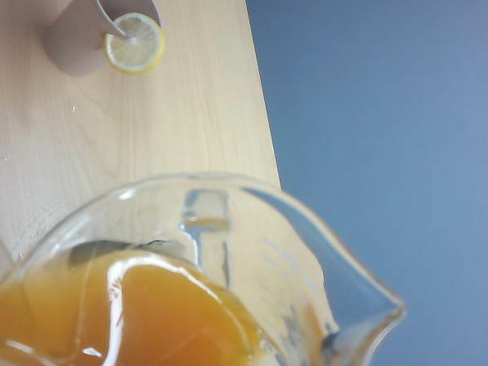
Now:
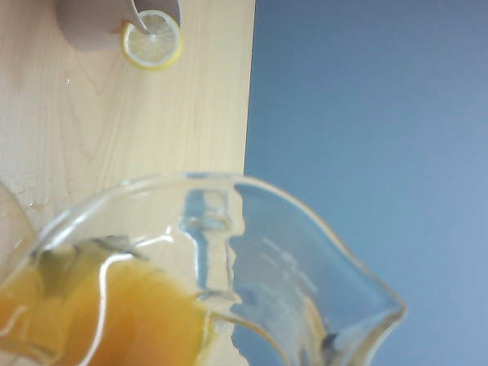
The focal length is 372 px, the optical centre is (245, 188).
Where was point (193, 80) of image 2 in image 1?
[197, 76]
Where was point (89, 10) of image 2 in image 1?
[71, 34]
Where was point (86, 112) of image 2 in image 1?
[98, 132]
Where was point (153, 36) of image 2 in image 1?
[134, 39]
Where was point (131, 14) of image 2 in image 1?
[106, 24]
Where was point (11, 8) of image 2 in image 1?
[0, 54]
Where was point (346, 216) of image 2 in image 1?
[389, 167]
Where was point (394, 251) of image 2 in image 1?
[449, 190]
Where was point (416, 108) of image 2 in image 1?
[435, 34]
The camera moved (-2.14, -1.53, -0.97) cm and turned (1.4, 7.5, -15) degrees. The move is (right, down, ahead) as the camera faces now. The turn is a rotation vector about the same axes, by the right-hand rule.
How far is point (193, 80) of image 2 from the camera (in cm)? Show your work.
In image 1: (197, 76)
Lens distortion: small
Corrected for the turn = (197, 76) rotated by (-1.4, -7.5, 15) degrees = (178, 68)
Disparity in x = 178 - 193 = -15 px
Pixels from centre = 178 - 245 = -67 px
Depth = (focal length * move right - pixels from centre * move ahead) / disparity = (372 * (-2.14) - (-67) * (-0.97)) / (-15) = (-796.08 - 64.99) / (-15) = -861.07 / (-15) = 57.4 cm
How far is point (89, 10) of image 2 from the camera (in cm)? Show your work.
In image 1: (71, 34)
Lens distortion: small
Corrected for the turn = (71, 34) rotated by (-1.4, -7.5, 15) degrees = (59, -13)
Disparity in x = 59 - 89 = -30 px
Pixels from centre = 59 - 245 = -186 px
Depth = (focal length * move right - pixels from centre * move ahead) / disparity = (372 * (-2.14) - (-186) * (-0.97)) / (-30) = (-796.08 - 180.42) / (-30) = -976.5 / (-30) = 32.5 cm
